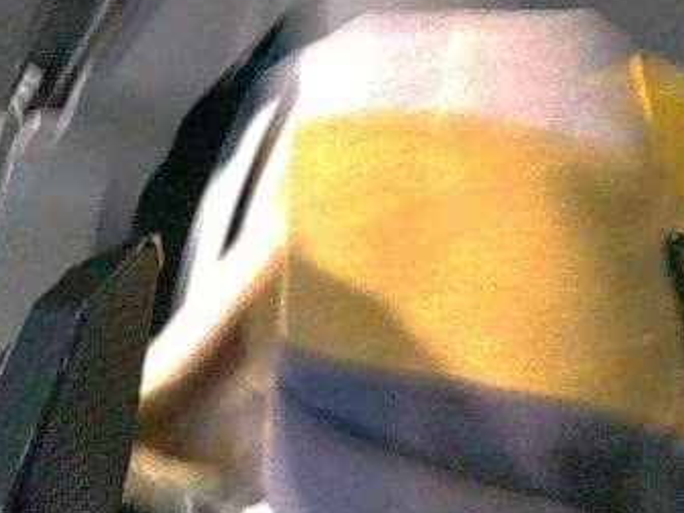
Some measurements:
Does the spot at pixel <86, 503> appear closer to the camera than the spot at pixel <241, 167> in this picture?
Yes

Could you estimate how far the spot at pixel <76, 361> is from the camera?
8.3 centimeters

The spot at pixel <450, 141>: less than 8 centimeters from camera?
No

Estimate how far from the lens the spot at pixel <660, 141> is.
11.2 centimeters

